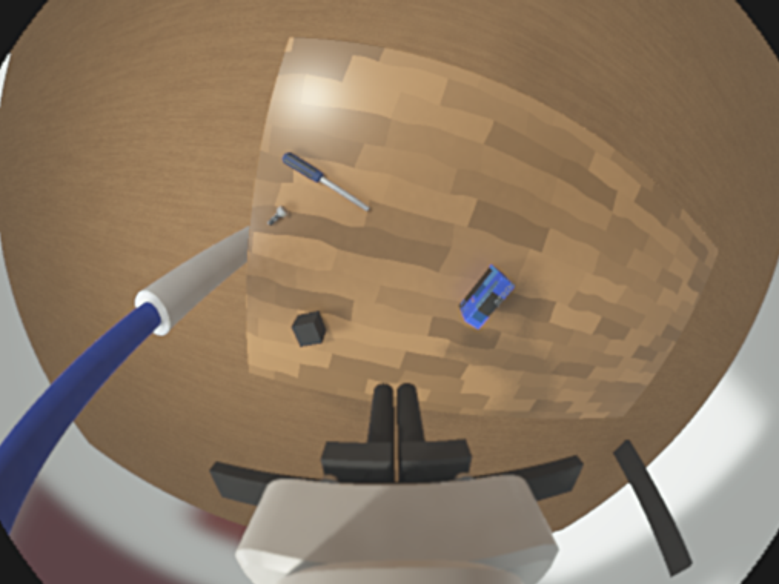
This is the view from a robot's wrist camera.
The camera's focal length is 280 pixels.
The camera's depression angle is 64 deg.
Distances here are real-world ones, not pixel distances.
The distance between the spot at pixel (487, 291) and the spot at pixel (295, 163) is 27.8 cm.
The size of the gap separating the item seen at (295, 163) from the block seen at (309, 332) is 15.6 cm.
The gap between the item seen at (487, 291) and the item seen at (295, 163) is 17.4 cm.
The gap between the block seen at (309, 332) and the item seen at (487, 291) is 19.4 cm.
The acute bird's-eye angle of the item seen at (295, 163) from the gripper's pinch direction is 37 deg.
